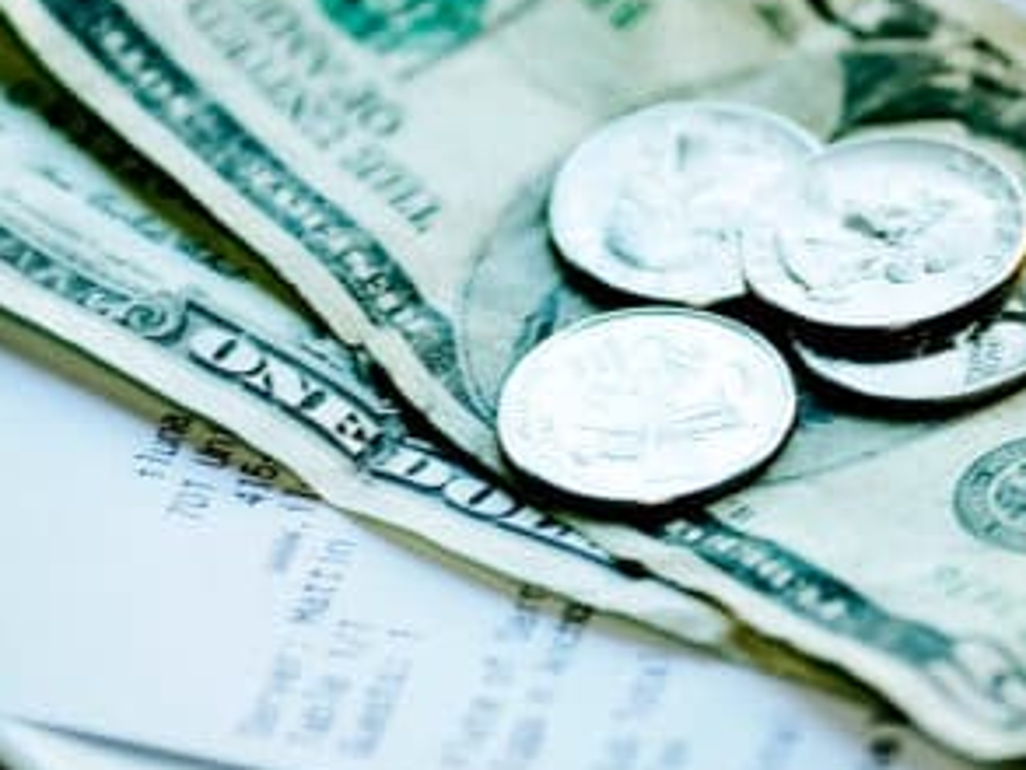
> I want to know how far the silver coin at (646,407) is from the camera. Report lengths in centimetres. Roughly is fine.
29
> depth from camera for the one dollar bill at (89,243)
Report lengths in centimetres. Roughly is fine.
31
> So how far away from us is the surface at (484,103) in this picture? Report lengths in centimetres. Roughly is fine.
32
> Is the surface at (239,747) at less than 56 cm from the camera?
Yes
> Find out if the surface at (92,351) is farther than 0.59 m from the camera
No
